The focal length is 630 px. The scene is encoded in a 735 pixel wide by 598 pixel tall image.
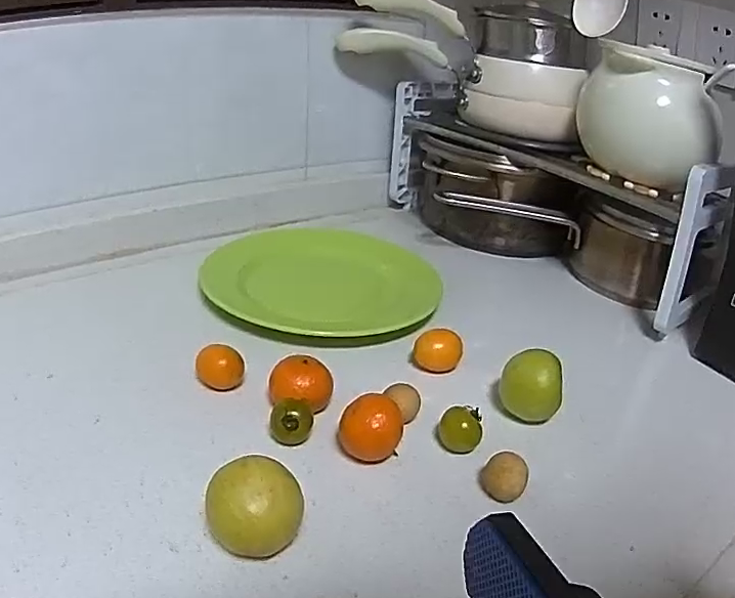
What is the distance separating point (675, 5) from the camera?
25.59 inches

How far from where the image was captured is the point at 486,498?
36.3 cm

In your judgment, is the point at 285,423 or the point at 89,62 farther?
the point at 89,62

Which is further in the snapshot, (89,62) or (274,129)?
(274,129)

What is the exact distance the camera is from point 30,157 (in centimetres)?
53.4

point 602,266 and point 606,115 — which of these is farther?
point 602,266

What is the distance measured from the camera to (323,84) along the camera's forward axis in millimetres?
721

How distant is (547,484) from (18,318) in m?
0.45

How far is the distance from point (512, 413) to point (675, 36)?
541 mm

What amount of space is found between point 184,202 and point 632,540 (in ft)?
1.77

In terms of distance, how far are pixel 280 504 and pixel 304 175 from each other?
1.729 feet

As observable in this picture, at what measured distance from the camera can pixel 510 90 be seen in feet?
2.19

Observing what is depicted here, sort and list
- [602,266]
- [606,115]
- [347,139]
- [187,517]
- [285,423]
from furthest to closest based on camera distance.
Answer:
[347,139]
[602,266]
[606,115]
[285,423]
[187,517]

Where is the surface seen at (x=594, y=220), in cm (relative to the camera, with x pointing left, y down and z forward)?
(-25.0, -8.5, 64.9)

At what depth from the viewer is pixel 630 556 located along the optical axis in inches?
12.90

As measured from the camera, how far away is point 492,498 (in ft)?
1.19

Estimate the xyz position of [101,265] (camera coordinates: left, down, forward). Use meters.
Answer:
(0.270, -0.036, 0.601)

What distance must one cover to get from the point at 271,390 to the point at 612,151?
15.86 inches

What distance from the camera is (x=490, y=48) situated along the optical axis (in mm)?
683

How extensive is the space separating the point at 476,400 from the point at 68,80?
46.8 cm

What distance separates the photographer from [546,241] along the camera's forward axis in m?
0.73

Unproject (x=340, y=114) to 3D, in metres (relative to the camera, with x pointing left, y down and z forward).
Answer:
(0.026, -0.227, 0.754)

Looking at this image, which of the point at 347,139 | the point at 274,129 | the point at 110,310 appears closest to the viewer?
the point at 110,310
